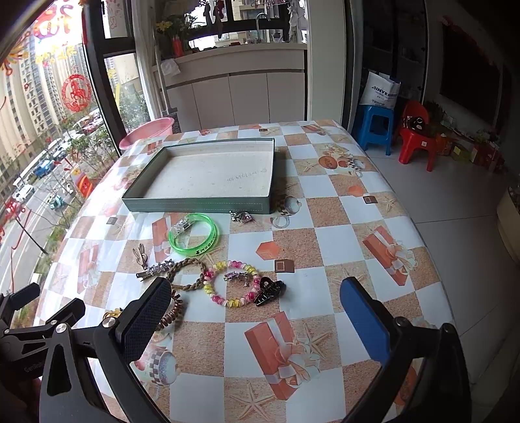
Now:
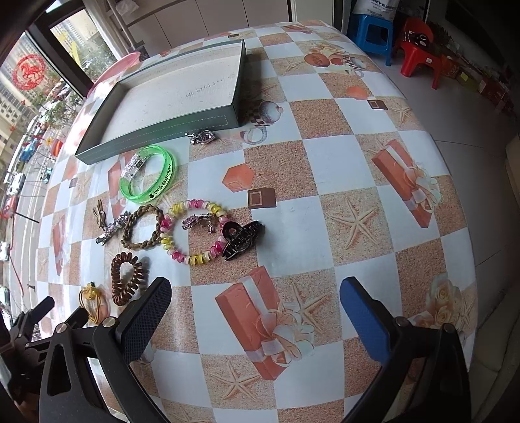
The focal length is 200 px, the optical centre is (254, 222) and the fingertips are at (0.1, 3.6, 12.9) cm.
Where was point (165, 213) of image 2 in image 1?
[209, 267]
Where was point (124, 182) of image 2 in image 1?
[172, 237]
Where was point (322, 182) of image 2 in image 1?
[326, 257]
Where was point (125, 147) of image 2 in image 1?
[172, 208]
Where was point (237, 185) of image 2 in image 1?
[267, 255]
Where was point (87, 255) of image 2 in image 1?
[121, 286]
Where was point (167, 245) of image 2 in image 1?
[209, 290]
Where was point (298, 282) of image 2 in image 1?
[308, 323]
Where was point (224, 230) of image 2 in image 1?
[260, 282]
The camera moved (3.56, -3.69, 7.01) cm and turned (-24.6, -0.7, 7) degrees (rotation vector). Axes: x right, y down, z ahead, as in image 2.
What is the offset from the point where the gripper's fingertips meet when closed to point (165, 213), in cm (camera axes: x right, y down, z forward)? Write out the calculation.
In image 1: (209, 267)
Lens distortion: too large to triangulate
Depth by eye ≈ 19.7 cm
Right of the camera ≈ -9.4 cm
Down from the camera ≈ -0.9 cm
Offset = (right, down, depth) − fingertips = (-9.4, -0.9, 19.7) − (0.1, 3.6, 12.9) = (-9.5, -4.5, 6.8) cm
Between the fingers? no
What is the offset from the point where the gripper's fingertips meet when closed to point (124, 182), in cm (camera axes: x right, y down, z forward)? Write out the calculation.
In image 1: (172, 237)
Lens distortion: too large to triangulate
Depth by eye ≈ 21.2 cm
Right of the camera ≈ -16.5 cm
Down from the camera ≈ -5.0 cm
Offset = (right, down, depth) − fingertips = (-16.5, -5.0, 21.2) − (0.1, 3.6, 12.9) = (-16.6, -8.6, 8.3) cm
Between the fingers? no
